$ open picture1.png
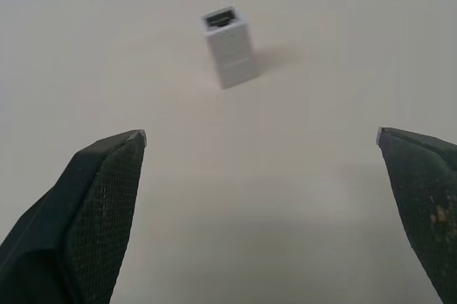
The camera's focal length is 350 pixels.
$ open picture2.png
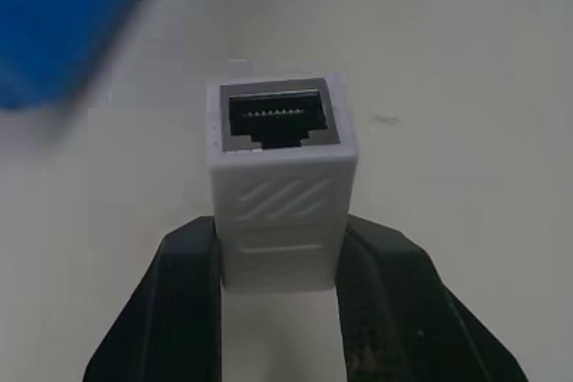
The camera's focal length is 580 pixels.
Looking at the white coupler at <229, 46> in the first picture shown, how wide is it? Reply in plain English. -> Around 2 cm across.
